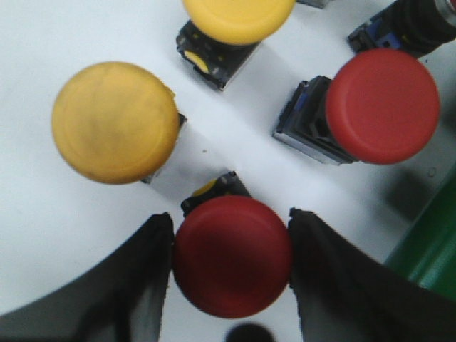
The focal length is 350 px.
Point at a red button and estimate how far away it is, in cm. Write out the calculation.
Pixel: (383, 103)
Edges: (342, 147), (423, 66)
Size in the image = sqrt((423 - 342)**2 + (147 - 66)**2) = 115 px
Real size ~ 3.7 cm
Distance from the camera = focal length * real size / size in the image = 350 * 3.7 / 115 = 11.3 cm
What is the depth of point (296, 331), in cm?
18.6
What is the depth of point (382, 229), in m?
0.192
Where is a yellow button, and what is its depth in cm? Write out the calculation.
Pixel: (116, 117)
Edges: (52, 122), (178, 122)
Size in the image = 178 - 52 = 126 px
Real size ~ 3.7 cm
Distance from the camera = focal length * real size / size in the image = 350 * 3.7 / 126 = 10.3 cm
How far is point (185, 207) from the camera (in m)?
0.155
